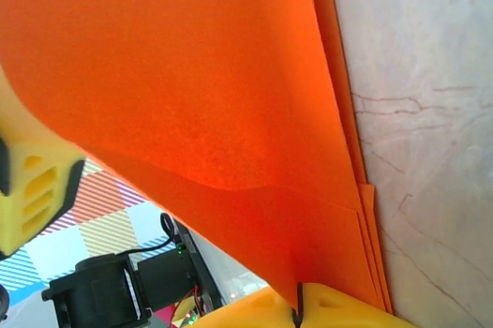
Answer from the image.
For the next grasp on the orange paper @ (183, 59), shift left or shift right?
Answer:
left
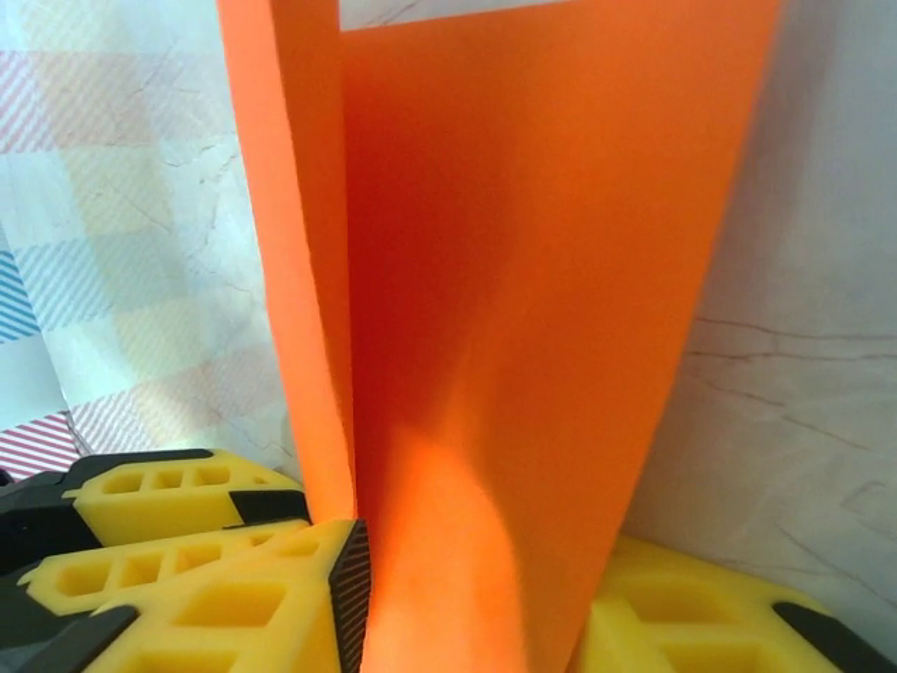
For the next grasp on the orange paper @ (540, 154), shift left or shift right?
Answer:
right
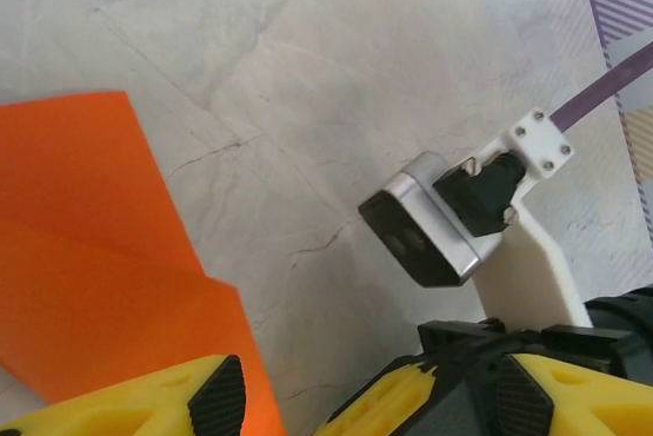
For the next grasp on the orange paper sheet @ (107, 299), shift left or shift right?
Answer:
left
